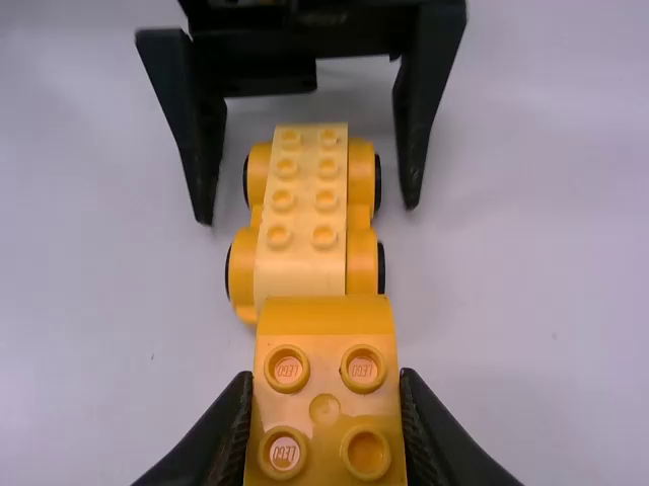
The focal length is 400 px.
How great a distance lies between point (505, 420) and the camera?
5.65 inches

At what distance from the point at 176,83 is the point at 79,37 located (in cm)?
19.5

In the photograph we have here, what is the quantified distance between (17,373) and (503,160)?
24.4 centimetres

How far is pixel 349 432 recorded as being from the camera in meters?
0.083

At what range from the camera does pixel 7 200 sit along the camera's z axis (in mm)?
209

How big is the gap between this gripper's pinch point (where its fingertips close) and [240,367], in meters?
0.073

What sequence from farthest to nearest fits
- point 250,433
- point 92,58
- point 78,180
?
point 92,58 → point 78,180 → point 250,433

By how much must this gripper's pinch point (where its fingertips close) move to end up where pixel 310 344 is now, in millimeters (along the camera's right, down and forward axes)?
(-4, -13, -4)

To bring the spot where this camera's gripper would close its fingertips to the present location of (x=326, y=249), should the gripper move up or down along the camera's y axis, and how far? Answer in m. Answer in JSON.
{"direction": "up", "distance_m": 0.034}

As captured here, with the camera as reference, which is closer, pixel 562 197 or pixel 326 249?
pixel 326 249

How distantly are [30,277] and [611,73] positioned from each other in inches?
13.33

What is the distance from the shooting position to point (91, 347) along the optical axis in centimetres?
16.5

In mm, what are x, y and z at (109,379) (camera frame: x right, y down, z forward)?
(-87, 53, 158)

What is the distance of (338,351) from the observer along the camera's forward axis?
90 millimetres

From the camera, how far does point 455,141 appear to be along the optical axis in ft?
0.710

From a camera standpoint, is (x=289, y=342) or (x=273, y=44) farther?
(x=273, y=44)

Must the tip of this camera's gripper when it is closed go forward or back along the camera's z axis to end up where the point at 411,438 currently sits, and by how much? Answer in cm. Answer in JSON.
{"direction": "back", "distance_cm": 2.0}

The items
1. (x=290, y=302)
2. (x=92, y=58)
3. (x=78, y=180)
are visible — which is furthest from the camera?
(x=92, y=58)

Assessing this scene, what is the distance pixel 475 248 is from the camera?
18.1 cm

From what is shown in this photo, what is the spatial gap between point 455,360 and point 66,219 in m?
0.198

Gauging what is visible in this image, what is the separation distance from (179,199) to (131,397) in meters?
0.097

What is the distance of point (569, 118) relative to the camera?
0.724 feet

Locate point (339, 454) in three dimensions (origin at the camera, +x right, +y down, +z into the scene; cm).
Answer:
(0.3, 4.3, 8.3)

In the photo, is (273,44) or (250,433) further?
(273,44)

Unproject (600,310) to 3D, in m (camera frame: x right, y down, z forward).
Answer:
(0.114, 0.026, 0.163)

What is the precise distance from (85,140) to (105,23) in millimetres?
126

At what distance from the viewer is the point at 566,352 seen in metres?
0.155
